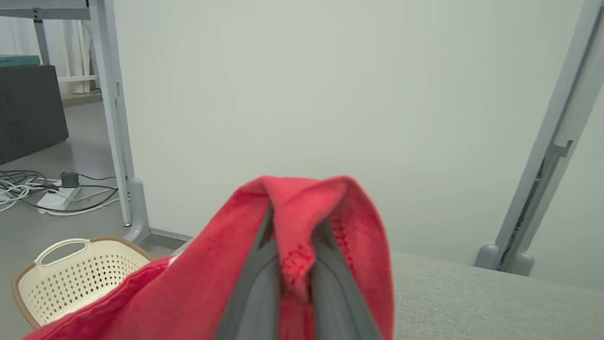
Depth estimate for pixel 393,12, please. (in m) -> 0.579 m
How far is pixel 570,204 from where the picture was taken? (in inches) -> 23.6 in
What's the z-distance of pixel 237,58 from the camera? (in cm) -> 68.0 cm
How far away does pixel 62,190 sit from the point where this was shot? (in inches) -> 47.5 in
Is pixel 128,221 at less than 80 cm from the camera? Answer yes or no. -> no
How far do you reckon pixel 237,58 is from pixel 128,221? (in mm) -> 717 mm
